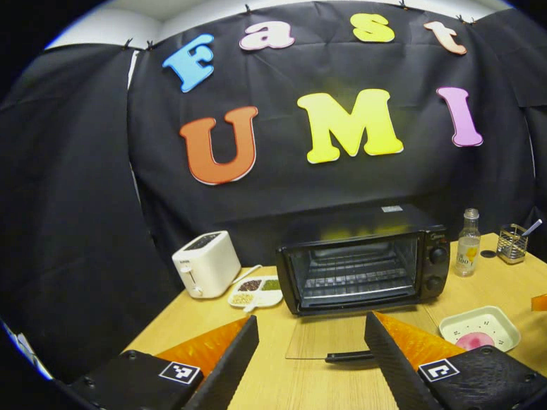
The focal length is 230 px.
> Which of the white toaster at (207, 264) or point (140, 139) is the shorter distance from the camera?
The white toaster at (207, 264).
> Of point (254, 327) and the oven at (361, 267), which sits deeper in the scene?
The oven at (361, 267).
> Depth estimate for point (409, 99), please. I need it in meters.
0.614 m.
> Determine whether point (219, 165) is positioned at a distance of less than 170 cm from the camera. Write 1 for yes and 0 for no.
1
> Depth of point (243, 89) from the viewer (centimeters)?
74.5 cm.
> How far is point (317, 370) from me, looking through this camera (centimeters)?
26.6 cm.
